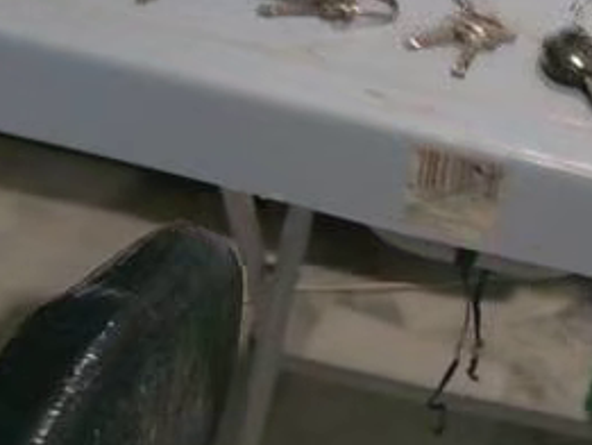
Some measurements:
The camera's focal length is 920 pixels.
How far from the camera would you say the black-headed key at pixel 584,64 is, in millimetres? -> 346
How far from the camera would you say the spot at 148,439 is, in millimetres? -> 78
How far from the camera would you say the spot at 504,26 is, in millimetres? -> 381
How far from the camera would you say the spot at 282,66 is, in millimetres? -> 337
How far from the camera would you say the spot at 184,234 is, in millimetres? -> 99
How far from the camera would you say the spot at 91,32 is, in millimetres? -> 347
